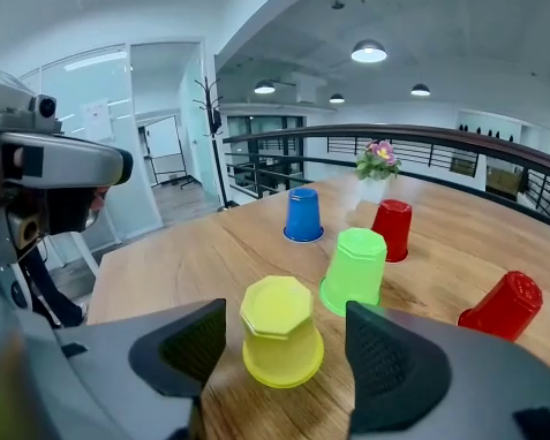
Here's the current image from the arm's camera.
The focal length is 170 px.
farther from camera: pixel column 220, row 309 than pixel column 351, row 206?
Answer: No.
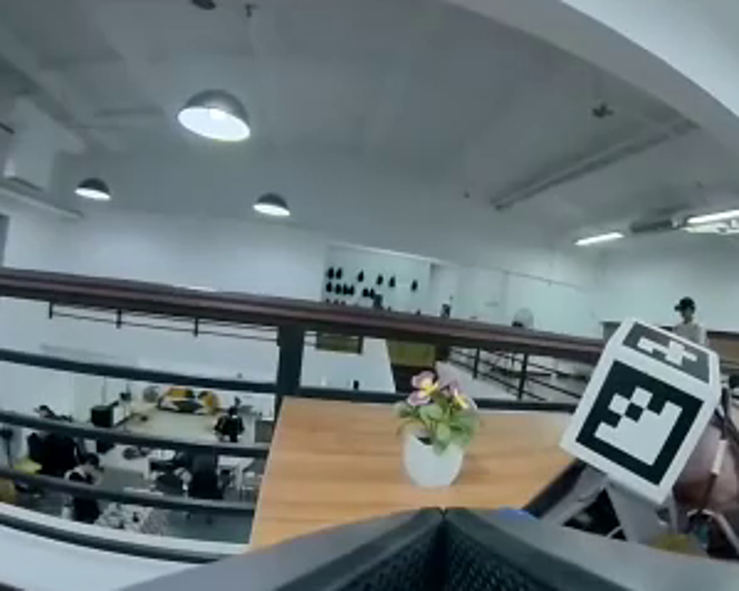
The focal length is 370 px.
farther from camera: pixel column 270, row 503 than pixel column 656, row 315?
Answer: No.
